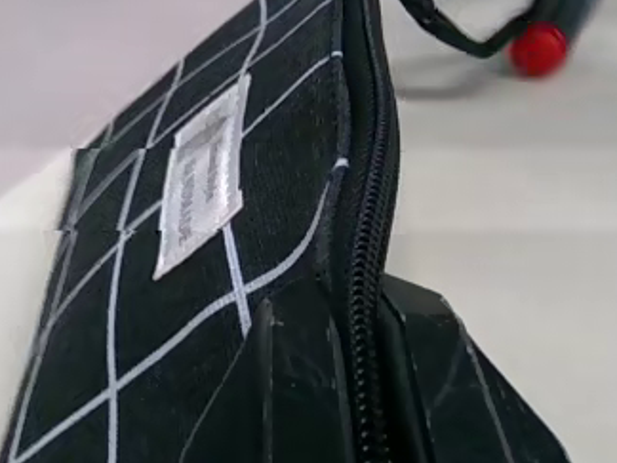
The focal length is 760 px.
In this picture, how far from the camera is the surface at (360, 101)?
5.1 inches
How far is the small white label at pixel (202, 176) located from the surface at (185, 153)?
0.8 inches
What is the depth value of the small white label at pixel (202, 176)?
6.4 inches
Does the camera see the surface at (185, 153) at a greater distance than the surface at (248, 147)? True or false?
true
